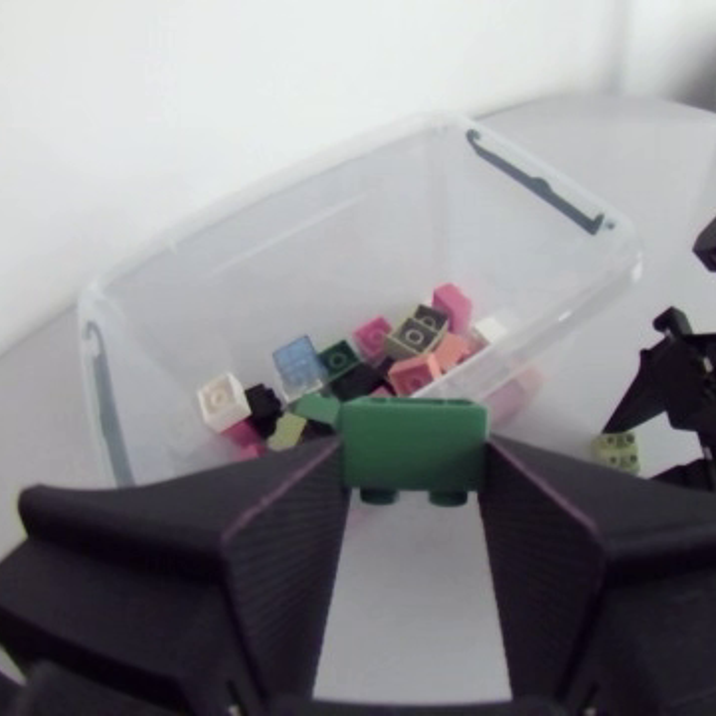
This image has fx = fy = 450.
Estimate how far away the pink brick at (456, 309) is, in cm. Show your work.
True span ≈ 4.2 cm
Edge pixels: (439, 286), (468, 326)
Span in the image = √((468 - 439)² + (326 - 286)²) = 49 px
Distance from the camera = focal length × true span / span in the image = 450 × 4.2 / 49 = 38.6 cm
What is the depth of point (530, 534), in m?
0.065
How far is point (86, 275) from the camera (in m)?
0.467
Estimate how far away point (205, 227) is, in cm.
24.9
